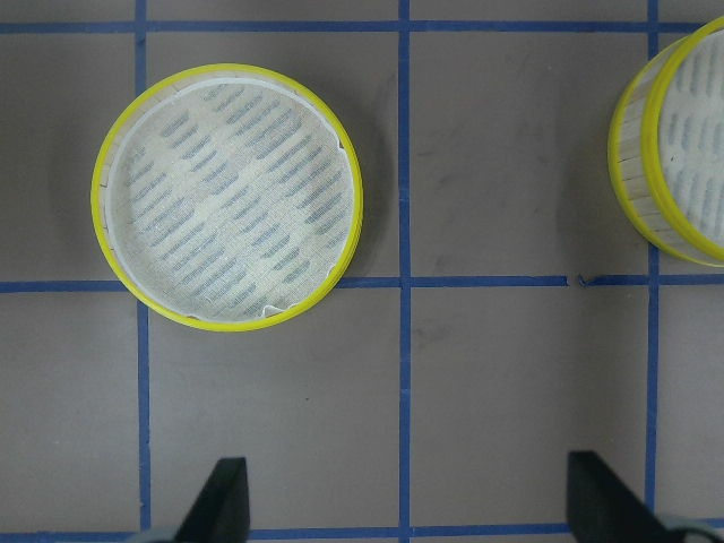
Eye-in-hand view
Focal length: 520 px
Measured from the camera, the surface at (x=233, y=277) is 18 in away.
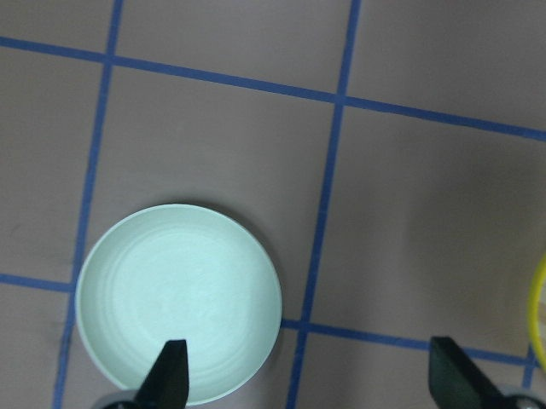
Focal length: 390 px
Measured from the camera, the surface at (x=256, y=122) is 16 in away.
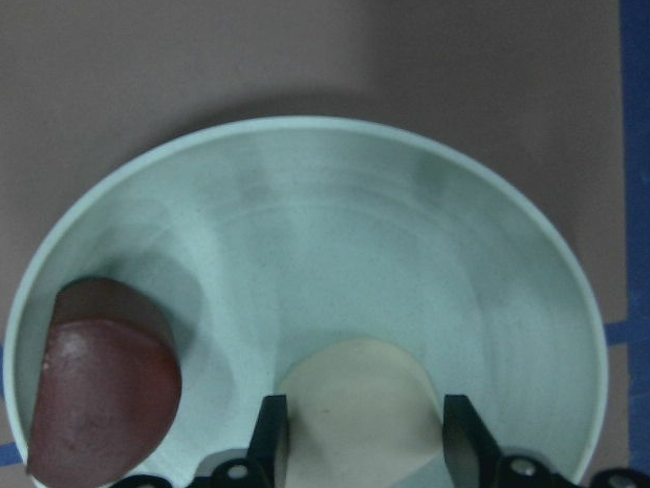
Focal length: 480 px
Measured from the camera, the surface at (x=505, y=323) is 7 in away.
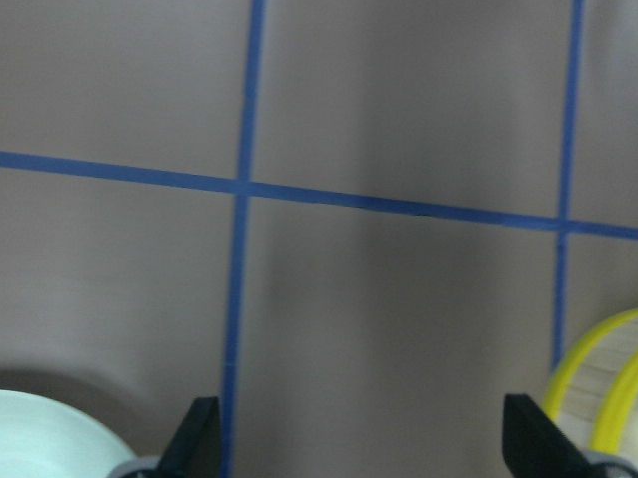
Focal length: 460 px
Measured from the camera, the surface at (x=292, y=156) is 13 in away.
